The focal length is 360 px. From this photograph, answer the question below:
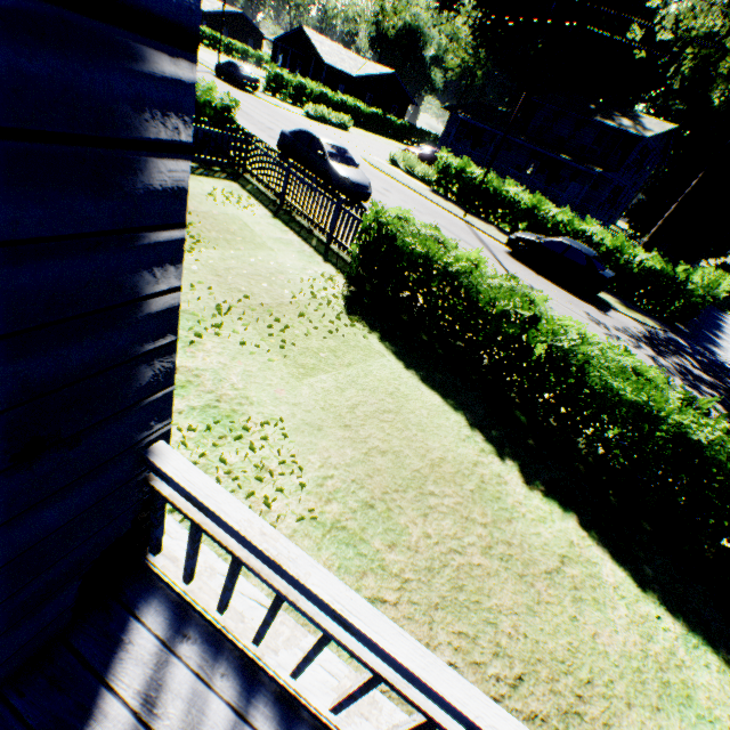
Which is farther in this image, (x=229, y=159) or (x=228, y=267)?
(x=229, y=159)

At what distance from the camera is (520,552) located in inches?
174

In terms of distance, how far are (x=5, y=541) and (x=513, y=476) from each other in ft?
18.1

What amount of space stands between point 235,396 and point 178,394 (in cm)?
66

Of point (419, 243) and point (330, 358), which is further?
point (419, 243)

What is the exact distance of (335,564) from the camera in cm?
354

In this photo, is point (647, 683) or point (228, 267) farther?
point (228, 267)

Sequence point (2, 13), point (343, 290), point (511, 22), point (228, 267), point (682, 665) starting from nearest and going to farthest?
1. point (2, 13)
2. point (682, 665)
3. point (228, 267)
4. point (343, 290)
5. point (511, 22)

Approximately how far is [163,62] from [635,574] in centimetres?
661

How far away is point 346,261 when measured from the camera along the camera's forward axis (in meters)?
9.62

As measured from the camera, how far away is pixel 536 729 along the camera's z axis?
3078 mm

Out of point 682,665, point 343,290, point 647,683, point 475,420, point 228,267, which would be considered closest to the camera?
point 647,683

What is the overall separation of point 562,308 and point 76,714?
1517 cm

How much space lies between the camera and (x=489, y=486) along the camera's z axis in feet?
16.7

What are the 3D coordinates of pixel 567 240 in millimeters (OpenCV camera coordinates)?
(9178, -5662, 16547)

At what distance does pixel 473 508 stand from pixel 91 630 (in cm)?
399

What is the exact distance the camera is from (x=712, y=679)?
13.2 feet

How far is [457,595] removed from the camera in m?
3.73

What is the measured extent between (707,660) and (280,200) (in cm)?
1294

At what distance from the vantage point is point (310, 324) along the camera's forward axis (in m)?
6.68

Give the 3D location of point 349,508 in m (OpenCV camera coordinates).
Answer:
(-0.17, 1.59, 4.06)

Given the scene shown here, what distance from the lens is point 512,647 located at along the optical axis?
3.53 meters

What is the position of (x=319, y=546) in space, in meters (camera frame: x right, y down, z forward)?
(-0.45, 1.80, 3.62)
